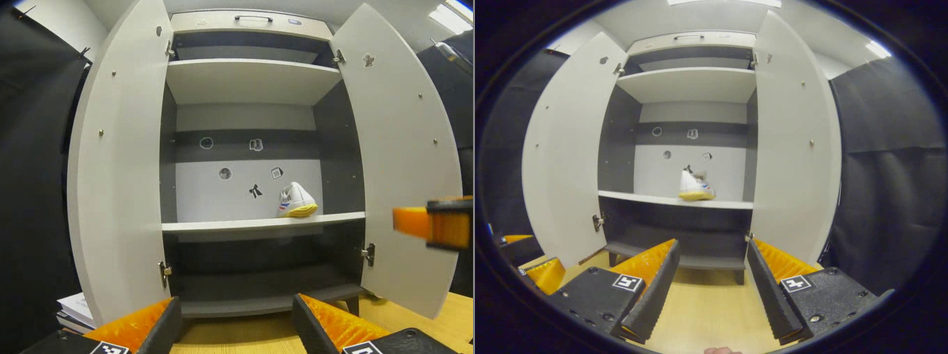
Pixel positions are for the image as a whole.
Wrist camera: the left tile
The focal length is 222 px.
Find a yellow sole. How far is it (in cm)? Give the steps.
Pixel: (302, 212)
Edges: (282, 217), (317, 207)
Apparent size = √((317 - 282)² + (217 - 207)²) = 36 px
Real size ≈ 7.4 cm
Depth = focal length × real size / apparent size = 222 × 7.4 / 36 = 45.6 cm
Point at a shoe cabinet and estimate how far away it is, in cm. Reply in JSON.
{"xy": [245, 159], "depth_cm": 69.1}
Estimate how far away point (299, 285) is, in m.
0.485
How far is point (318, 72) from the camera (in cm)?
46.1
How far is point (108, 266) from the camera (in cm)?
19.5
